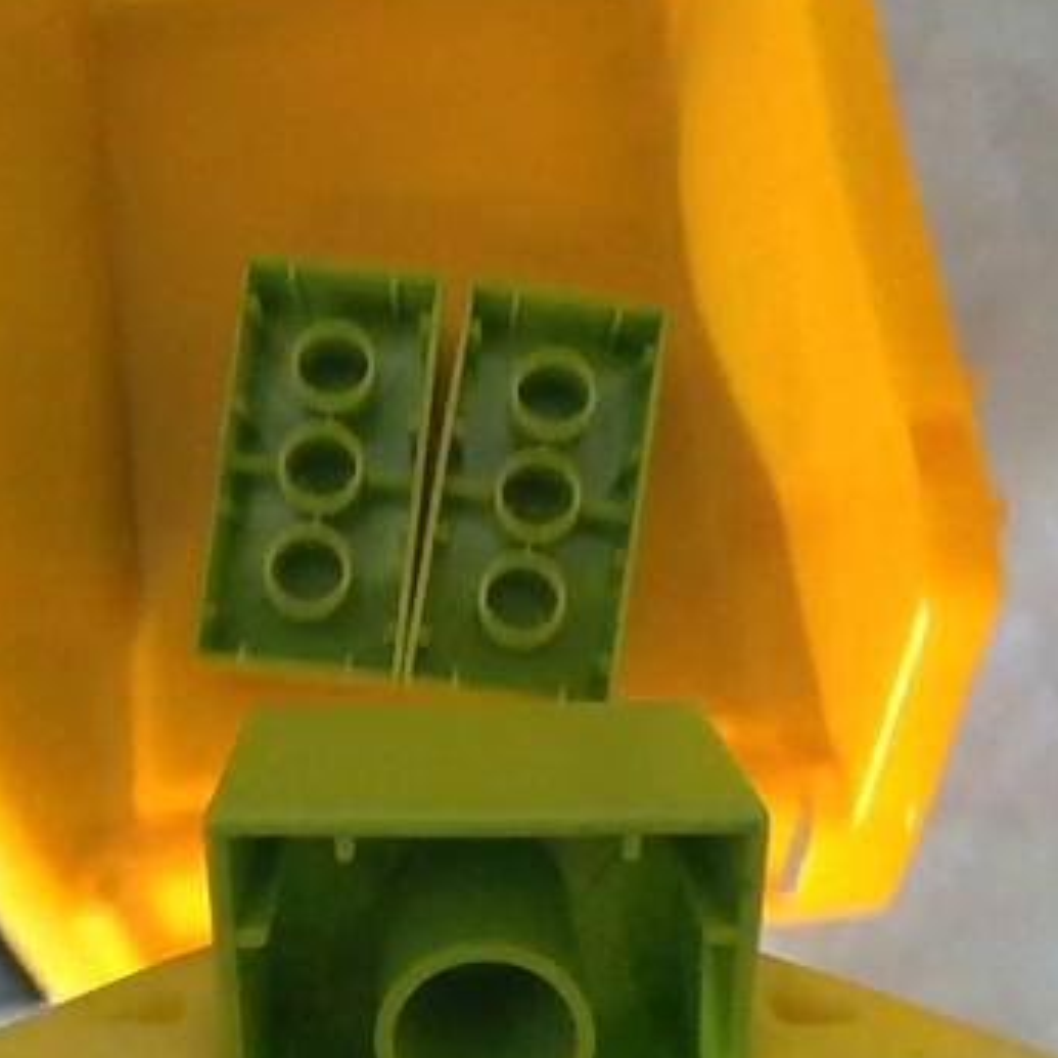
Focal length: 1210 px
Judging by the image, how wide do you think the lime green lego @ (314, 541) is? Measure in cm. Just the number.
3
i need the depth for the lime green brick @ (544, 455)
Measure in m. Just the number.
0.18
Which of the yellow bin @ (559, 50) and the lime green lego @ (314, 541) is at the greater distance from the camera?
yellow bin
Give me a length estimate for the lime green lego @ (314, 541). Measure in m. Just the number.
0.06
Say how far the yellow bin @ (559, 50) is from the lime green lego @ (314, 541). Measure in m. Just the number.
0.10
